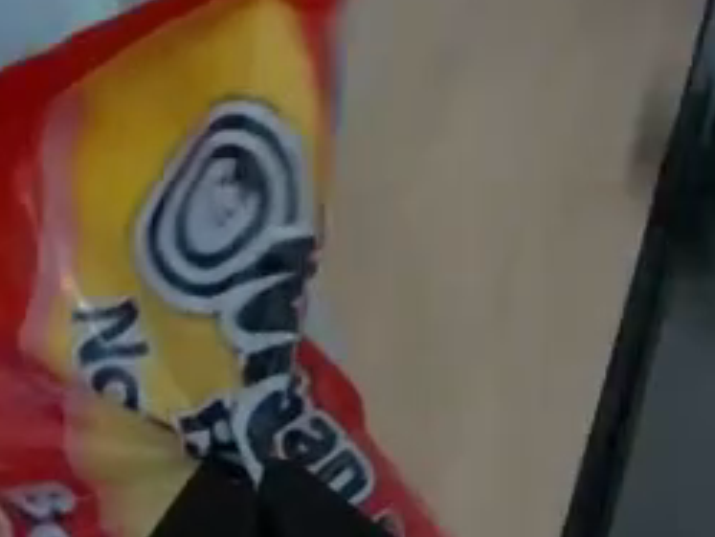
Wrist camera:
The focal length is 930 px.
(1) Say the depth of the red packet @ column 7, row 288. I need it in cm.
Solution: 11.2 cm
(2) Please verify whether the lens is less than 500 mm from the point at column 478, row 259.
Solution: yes
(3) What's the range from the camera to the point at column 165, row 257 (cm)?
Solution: 11.1 cm
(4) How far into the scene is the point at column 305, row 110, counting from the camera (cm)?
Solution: 11.5 cm
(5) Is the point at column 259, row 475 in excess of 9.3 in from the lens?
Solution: no
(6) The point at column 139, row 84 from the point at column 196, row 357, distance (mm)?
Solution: 34 mm
